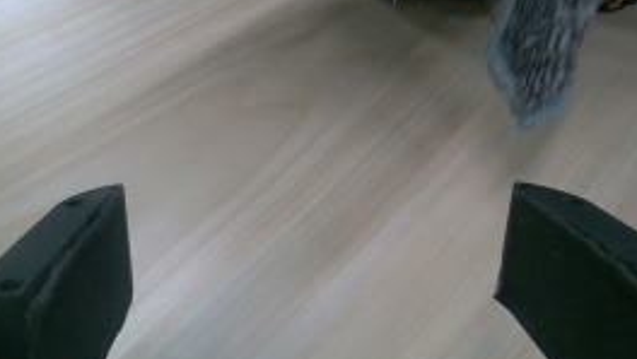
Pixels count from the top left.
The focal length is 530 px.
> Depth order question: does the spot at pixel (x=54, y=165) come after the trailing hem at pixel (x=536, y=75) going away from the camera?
no
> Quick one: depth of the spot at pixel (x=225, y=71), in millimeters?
It's 183 millimeters away.
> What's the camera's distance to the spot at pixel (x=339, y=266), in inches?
It's about 6.0 inches away.
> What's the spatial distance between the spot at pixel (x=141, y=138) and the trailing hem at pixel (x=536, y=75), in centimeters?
About 12.5 centimeters, straight-line.
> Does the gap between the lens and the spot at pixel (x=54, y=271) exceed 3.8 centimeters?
yes
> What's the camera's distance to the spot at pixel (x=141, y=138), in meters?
Estimated at 0.159 meters.
